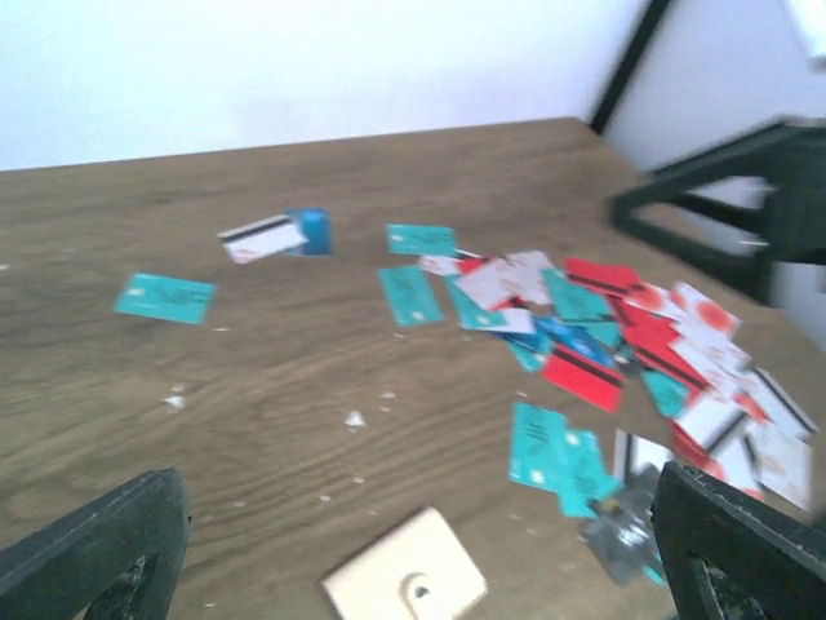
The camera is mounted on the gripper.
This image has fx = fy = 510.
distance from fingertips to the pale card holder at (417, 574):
34 cm.
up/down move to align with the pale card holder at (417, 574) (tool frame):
27 cm down.
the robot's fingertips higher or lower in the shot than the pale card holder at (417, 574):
Higher.
